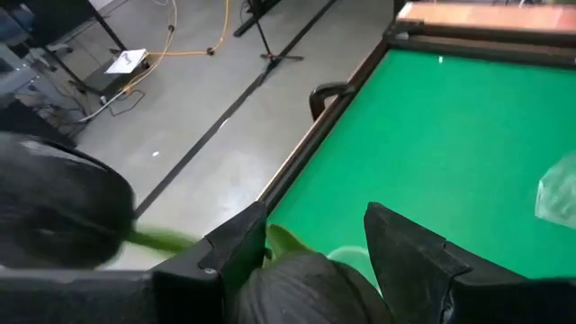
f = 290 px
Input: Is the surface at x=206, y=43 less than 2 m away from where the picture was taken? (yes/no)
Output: no
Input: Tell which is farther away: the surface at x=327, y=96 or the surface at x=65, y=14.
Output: the surface at x=65, y=14
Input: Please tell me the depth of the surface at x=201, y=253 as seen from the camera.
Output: 0.07 m
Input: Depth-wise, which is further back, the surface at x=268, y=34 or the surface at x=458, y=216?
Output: the surface at x=268, y=34
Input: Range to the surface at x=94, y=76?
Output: 2.69 m
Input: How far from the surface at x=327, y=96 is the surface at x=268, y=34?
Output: 2.23 m
